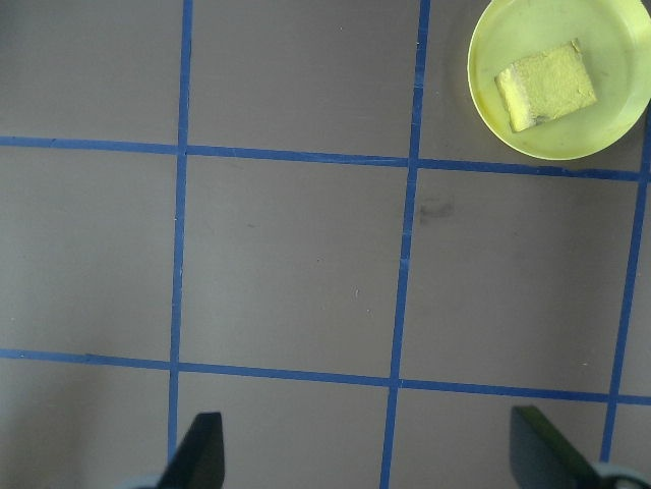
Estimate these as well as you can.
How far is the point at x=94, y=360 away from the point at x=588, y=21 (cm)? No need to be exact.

Somewhere around 63cm.

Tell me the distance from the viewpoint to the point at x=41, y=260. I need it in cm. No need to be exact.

Somewhere near 52cm.

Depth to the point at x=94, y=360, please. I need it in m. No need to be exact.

Depth: 0.53m.

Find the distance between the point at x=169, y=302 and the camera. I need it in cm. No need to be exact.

52cm from the camera.

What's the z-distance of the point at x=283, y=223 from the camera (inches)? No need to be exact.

Its depth is about 20in.

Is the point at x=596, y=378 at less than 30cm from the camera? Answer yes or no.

No.

